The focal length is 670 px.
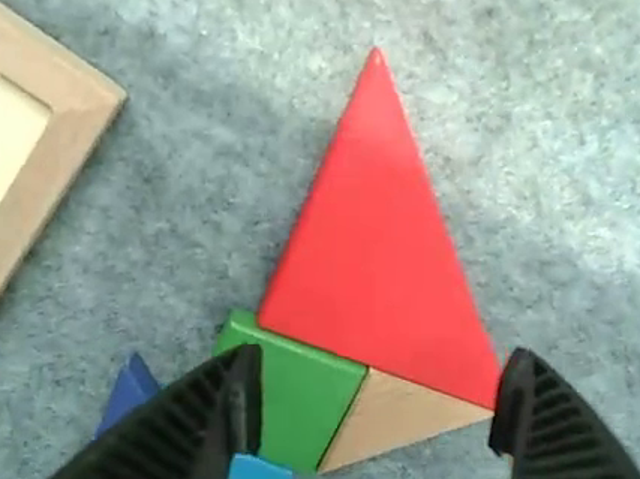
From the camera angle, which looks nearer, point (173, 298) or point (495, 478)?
point (173, 298)

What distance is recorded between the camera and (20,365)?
0.17 m

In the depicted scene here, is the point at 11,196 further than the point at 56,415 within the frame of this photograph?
No

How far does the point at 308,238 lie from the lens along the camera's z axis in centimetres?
14.9

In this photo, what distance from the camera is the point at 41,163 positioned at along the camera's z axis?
0.14 meters

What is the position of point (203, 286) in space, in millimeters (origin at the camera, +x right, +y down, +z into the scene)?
(-28, 11, 163)

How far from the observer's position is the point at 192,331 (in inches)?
6.60

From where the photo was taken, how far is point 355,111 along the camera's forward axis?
0.14m

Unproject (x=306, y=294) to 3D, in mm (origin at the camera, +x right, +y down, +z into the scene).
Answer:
(-3, 12, 154)

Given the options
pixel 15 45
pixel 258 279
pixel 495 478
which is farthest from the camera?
pixel 495 478

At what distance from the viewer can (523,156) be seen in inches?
5.91

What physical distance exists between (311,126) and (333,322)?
0.04 meters

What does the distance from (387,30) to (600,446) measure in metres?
0.09

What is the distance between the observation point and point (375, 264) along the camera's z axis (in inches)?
5.97

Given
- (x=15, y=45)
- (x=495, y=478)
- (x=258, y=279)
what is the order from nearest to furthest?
(x=15, y=45) < (x=258, y=279) < (x=495, y=478)

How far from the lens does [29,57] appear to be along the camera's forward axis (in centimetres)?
13.5

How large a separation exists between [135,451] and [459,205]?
0.09 m

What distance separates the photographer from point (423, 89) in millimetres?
144

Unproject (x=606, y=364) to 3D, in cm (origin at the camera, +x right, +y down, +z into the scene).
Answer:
(7.1, 3.1, 17.1)

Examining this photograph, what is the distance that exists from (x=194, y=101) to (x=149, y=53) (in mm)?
13

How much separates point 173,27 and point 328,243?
2.22 inches

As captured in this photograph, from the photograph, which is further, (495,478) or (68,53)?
(495,478)

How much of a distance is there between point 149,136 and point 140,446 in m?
0.08
